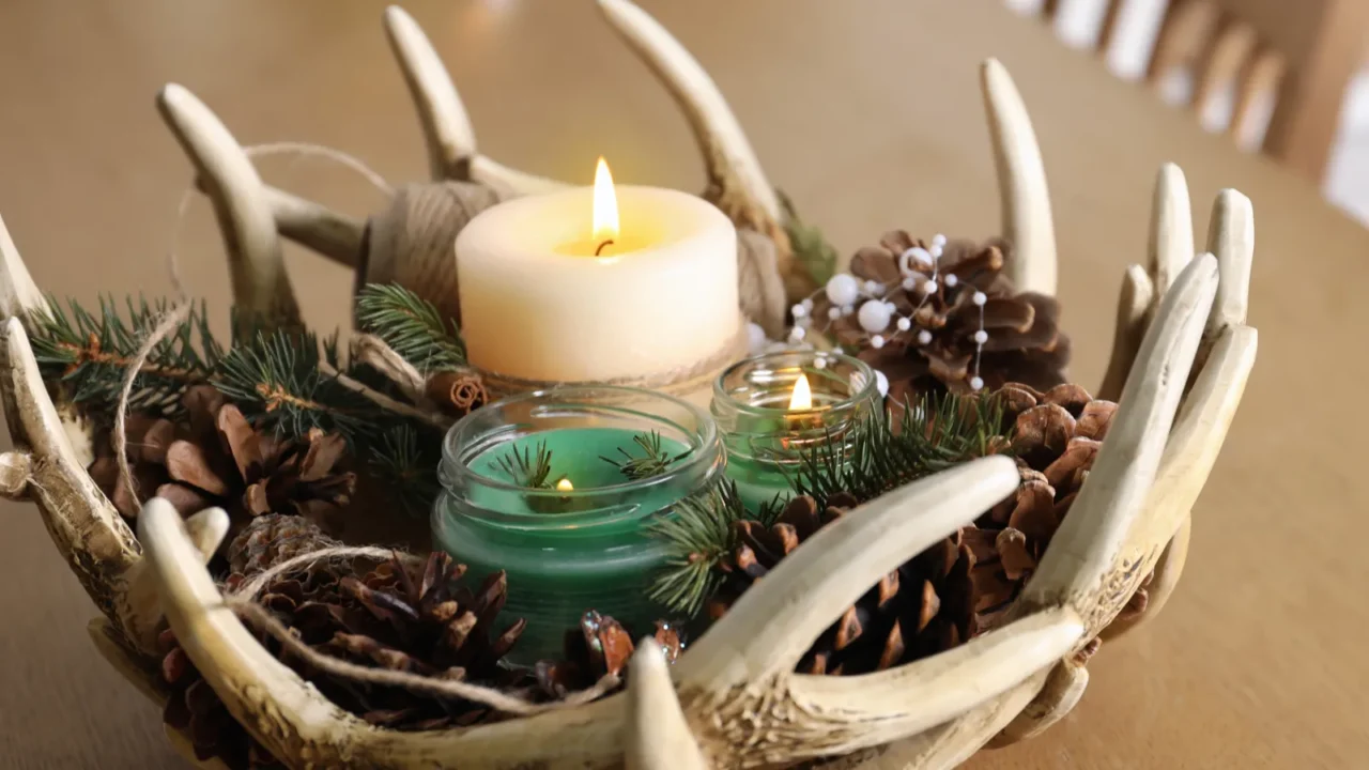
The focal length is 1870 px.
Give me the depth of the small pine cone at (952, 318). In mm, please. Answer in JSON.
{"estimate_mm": 574}
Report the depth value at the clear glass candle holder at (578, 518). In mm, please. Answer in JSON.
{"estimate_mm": 457}
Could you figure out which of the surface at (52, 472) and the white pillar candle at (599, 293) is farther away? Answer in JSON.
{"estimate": "white pillar candle at (599, 293)"}
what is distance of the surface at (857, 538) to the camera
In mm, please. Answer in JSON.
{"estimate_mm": 393}
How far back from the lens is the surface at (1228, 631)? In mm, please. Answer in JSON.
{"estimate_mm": 607}
